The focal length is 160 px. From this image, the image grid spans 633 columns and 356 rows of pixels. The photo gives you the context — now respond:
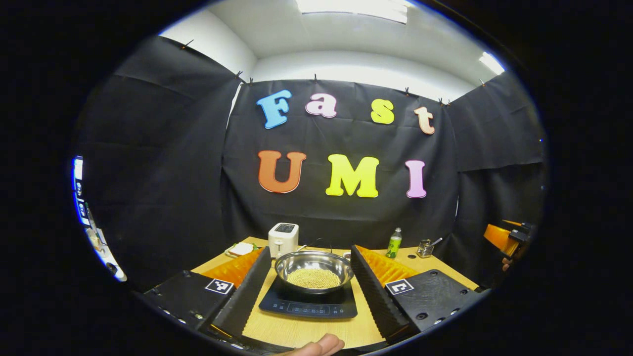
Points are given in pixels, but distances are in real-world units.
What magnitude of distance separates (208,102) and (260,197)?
2.607ft

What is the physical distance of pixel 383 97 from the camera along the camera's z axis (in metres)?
0.991

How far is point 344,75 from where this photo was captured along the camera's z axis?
1.045 metres

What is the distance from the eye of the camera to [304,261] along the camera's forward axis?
52.0 cm

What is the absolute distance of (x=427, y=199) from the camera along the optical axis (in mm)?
896

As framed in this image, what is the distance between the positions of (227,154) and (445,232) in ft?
5.375

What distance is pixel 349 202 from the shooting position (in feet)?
3.146

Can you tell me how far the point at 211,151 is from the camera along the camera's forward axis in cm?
80.6

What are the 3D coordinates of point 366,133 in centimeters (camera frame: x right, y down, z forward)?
(34.8, -36.2, 98.0)

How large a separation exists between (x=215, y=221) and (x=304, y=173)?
0.676 m

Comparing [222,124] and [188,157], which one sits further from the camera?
[222,124]

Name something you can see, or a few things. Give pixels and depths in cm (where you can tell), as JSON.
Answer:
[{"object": "black induction cooktop", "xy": [309, 301]}, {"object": "utensil", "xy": [424, 247], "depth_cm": 62.9}, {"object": "green bottle", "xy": [394, 243], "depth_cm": 65.0}, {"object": "white toaster", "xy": [283, 239], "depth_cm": 63.2}, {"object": "shiny steel pot", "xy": [313, 271], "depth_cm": 48.8}]

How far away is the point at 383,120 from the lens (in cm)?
98.4

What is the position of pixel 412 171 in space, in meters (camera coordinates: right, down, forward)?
(0.663, -0.072, 0.932)

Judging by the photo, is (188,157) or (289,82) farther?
(289,82)

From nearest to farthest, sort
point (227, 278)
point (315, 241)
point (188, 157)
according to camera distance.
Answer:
point (227, 278) < point (188, 157) < point (315, 241)

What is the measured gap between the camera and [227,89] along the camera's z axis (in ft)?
2.718

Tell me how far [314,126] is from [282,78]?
0.639m
